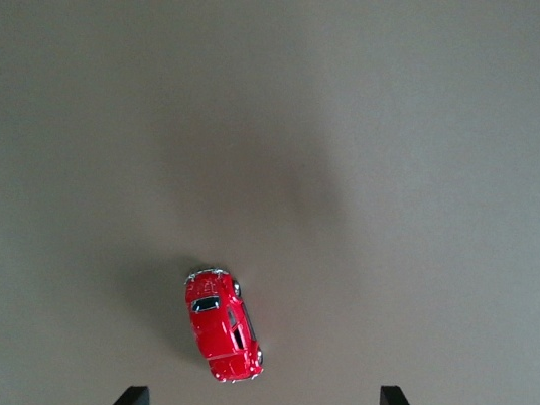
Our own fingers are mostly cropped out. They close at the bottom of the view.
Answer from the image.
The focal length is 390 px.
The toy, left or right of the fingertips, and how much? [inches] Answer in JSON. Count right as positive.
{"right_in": -1.8}

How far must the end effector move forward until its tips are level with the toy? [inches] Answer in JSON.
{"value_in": 6.3}

